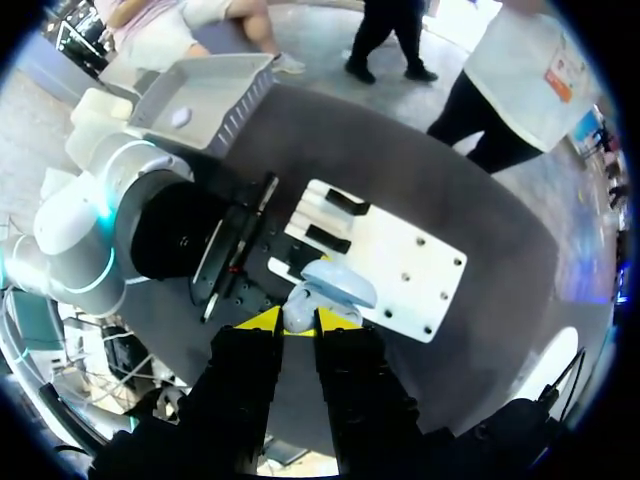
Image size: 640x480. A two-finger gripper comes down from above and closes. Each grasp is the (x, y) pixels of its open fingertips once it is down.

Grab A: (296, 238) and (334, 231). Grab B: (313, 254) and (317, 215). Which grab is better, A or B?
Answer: B

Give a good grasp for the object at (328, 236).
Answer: [[321, 253], [334, 228]]

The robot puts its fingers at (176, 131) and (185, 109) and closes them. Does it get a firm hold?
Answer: Yes

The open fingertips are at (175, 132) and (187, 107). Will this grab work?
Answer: Yes

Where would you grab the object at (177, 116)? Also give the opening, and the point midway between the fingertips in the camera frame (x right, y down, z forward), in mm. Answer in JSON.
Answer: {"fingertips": [[177, 132], [191, 108]], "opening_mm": 71, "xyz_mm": [-290, -269, 385]}

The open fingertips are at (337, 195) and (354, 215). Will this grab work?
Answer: No

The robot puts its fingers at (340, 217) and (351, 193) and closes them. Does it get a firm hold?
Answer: Yes

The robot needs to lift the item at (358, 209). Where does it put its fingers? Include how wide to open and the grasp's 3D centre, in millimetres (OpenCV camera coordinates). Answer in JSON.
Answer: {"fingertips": [[320, 196], [374, 212]], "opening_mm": 83, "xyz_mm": [58, -42, 306]}

